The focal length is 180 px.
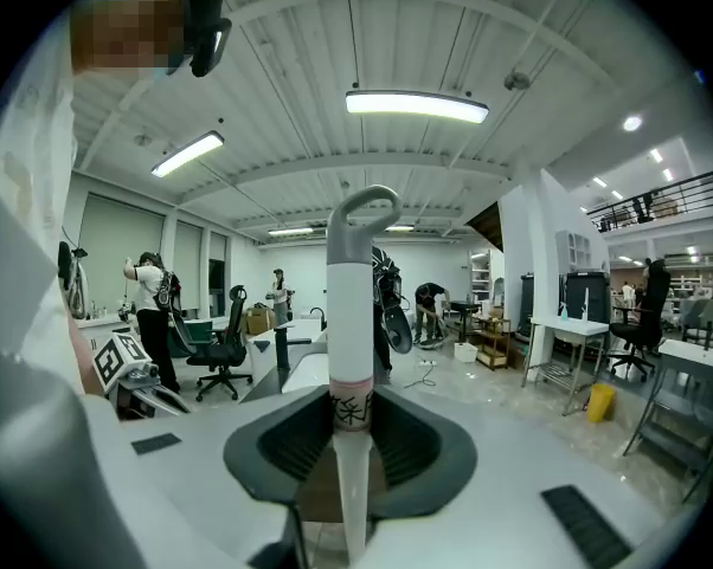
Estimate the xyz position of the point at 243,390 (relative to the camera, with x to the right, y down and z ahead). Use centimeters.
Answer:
(-122.1, 112.8, 154.0)

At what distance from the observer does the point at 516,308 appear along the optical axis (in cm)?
221.1

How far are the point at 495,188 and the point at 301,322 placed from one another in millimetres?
3816

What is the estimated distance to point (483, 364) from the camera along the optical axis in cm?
209.5

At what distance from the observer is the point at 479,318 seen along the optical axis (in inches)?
90.57

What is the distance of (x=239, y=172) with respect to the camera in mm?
2205

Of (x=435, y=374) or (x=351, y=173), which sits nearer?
(x=435, y=374)

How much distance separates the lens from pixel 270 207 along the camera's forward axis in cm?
347.0

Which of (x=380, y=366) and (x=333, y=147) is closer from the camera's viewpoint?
(x=380, y=366)

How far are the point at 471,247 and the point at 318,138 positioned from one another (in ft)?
14.731

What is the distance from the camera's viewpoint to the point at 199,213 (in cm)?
284.3

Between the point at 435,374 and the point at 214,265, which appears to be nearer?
the point at 435,374

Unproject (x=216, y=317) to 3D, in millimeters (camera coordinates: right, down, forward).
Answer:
(-3403, 753, 3637)

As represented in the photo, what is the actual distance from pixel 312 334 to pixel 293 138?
2364 mm

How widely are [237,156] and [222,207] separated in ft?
5.494

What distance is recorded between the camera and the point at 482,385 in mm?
1591

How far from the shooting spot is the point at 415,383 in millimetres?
1824

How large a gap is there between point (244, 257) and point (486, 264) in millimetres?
6450

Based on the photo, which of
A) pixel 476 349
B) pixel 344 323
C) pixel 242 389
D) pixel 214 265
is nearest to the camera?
pixel 344 323

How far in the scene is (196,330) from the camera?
2.398m

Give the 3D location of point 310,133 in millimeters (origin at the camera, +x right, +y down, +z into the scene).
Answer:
(-515, -1759, 1721)

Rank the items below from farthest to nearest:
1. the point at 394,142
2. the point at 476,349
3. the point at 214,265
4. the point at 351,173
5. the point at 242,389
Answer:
the point at 214,265
the point at 351,173
the point at 476,349
the point at 394,142
the point at 242,389

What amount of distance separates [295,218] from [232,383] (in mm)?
3428
